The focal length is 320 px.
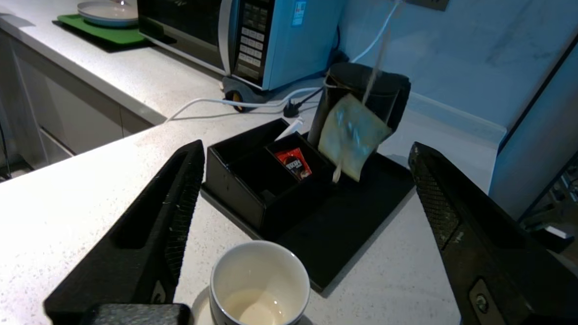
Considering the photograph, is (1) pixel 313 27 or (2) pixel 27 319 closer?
(2) pixel 27 319

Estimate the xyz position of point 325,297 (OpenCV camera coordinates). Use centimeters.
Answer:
(4.4, 16.7, 38.4)

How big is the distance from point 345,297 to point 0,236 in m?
0.430

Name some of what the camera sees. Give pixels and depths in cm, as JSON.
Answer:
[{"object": "grey-green sachet", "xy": [352, 134], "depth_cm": 46.7}, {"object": "cup", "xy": [259, 286], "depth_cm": 31.0}, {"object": "little pale liquid", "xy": [254, 307], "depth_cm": 30.4}]

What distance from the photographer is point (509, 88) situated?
780 millimetres

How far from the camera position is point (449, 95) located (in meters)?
0.849

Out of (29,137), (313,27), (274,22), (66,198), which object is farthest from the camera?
(29,137)

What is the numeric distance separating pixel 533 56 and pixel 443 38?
0.198m

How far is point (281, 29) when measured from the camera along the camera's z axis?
2.185 feet

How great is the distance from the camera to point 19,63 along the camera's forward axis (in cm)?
96.6

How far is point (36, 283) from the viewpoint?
329mm

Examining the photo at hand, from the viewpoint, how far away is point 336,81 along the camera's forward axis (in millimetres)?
466

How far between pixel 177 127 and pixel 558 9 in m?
0.839

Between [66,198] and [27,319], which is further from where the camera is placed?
[66,198]

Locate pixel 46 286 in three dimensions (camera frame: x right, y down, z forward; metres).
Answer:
(-0.266, 0.136, 0.330)

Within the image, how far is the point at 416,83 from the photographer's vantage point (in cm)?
87.4

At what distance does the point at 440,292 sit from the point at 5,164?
70.84 inches

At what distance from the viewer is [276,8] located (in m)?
0.628
